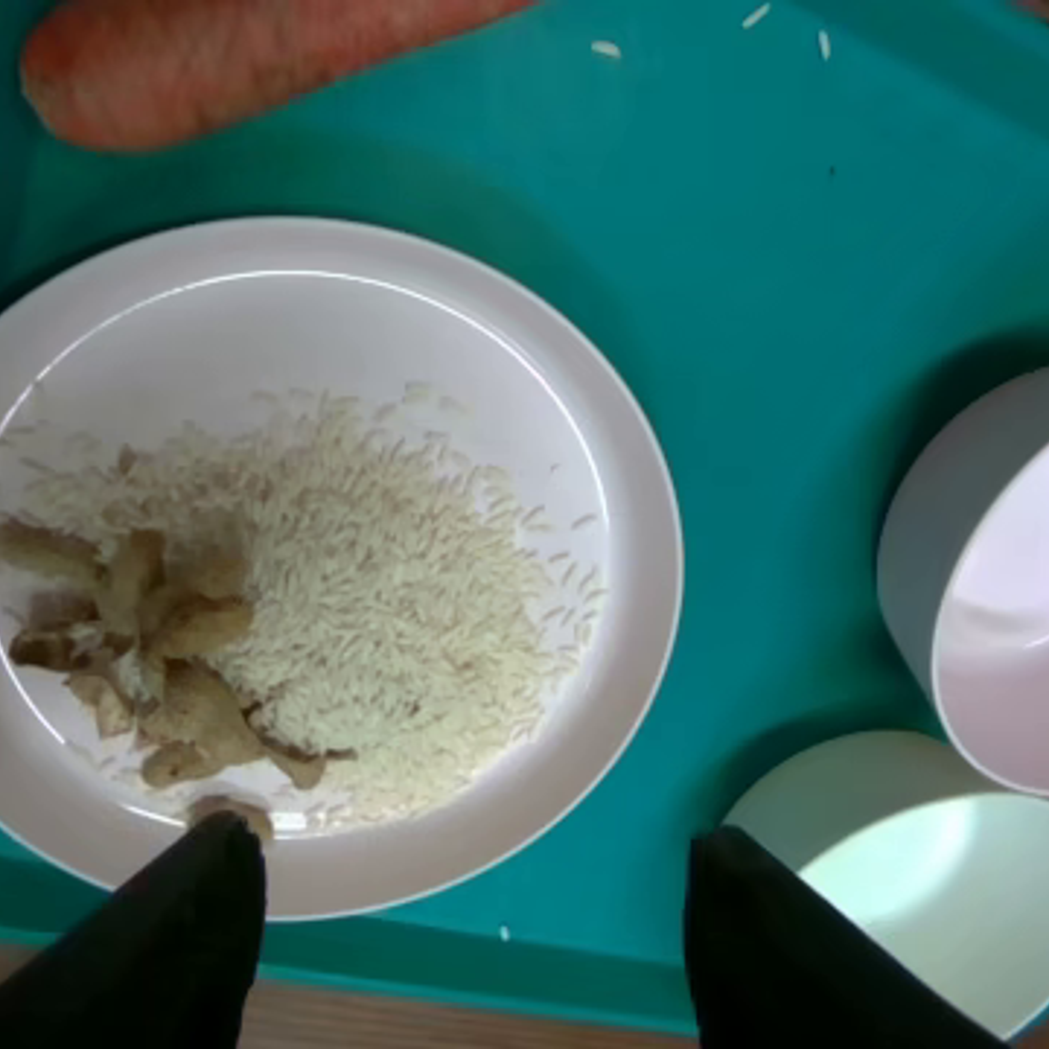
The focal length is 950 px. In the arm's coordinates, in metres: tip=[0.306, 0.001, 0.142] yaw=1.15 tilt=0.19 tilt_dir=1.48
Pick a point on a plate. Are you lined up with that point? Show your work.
Plate: at (246, 316)
Going straight down, the gripper lands at: (369, 440)
Error right in the picture: about -0.026 m
Error up in the picture: about 0.030 m
Picture right, in the arm's axes = (cos(yaw), sin(yaw)) = (cos(1.15), sin(1.15)) = (0.408, 0.913)
Picture up, in the arm's axes = (-sin(yaw), cos(yaw)) = (-0.913, 0.408)
Move = error right * picture right + error up * picture up = -0.026 * (0.408, 0.913) + 0.030 * (-0.913, 0.408) = (-0.038, -0.011) m
New position = tip + move = (0.306, 0.001) + (-0.038, -0.011) = (0.268, -0.010) m
Length of the move = sqrt((-0.038)^2 + (-0.011)^2) = 0.040 m
Lined up (within 0.02 m)? 0.040 >= 0.02, so no
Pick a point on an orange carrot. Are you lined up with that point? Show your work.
Orange carrot: at (147, 71)
Going straight down, the gripper lands at: (369, 440)
Error right in the picture: about -0.038 m
Error up in the picture: about 0.078 m
Picture right, in the arm's axes = (cos(yaw), sin(yaw)) = (cos(1.15), sin(1.15)) = (0.408, 0.913)
Picture up, in the arm's axes = (-sin(yaw), cos(yaw)) = (-0.913, 0.408)
Move = error right * picture right + error up * picture up = -0.038 * (0.408, 0.913) + 0.078 * (-0.913, 0.408) = (-0.087, -0.003) m
New position = tip + move = (0.306, 0.001) + (-0.087, -0.003) = (0.219, -0.002) m
Length of the move = sqrt((-0.087)^2 + (-0.003)^2) = 0.087 m
Lined up (within 0.02 m)? 0.087 >= 0.02, so no
